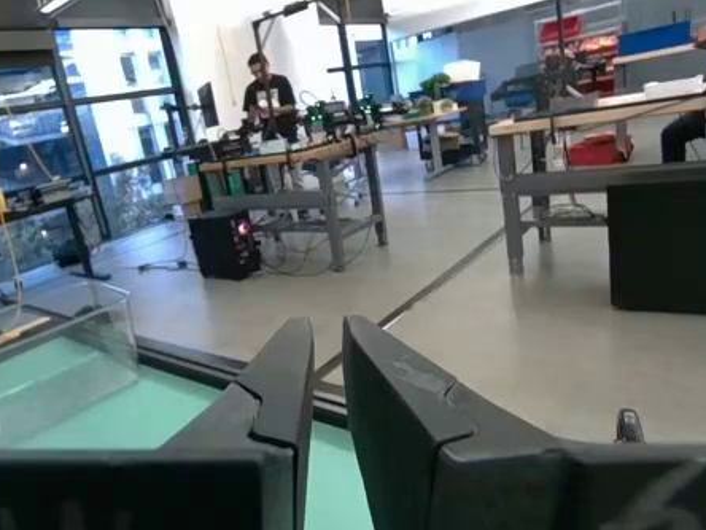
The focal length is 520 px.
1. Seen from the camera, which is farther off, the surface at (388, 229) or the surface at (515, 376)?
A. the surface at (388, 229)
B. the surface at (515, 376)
A. the surface at (388, 229)
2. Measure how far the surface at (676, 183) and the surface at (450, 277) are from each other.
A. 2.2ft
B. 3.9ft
B. 3.9ft
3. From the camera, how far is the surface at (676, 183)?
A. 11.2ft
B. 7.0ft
B. 7.0ft
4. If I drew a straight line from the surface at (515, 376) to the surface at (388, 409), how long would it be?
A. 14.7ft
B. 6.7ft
B. 6.7ft
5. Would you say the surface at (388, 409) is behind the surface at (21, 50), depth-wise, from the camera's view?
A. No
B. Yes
A. No
